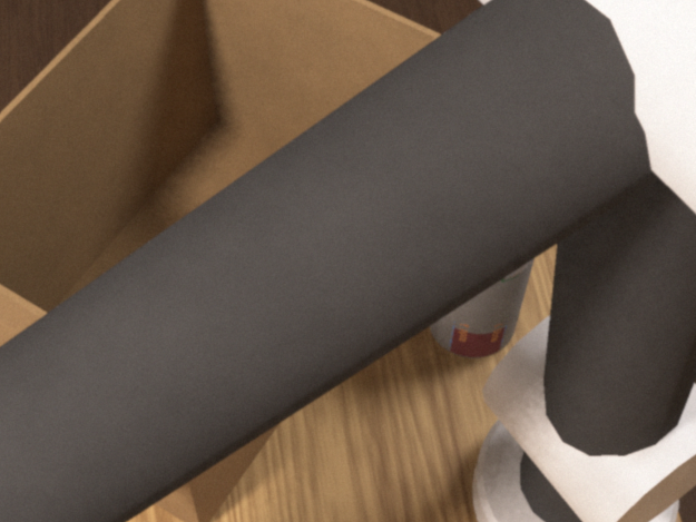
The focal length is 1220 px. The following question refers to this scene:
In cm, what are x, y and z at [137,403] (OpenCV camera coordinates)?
(-6.9, 4.6, 39.8)

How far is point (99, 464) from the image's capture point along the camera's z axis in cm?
40.7

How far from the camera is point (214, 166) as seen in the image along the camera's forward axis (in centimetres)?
99.7

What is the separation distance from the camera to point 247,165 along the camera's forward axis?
3.273 ft

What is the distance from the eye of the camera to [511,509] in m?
0.814

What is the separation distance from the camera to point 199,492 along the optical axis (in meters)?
0.789

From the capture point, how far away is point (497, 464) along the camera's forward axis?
83.0 cm

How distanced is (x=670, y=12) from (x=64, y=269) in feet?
2.108

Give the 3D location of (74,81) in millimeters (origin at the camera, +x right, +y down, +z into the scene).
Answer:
(-180, -118, 797)

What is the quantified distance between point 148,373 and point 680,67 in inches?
7.46

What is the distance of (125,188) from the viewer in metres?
0.933

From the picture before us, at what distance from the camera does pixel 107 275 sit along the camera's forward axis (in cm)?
42.0

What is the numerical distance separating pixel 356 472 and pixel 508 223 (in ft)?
1.679

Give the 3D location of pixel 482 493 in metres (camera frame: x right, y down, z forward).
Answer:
(0.090, 0.155, 0.821)

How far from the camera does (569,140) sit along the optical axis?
1.208ft
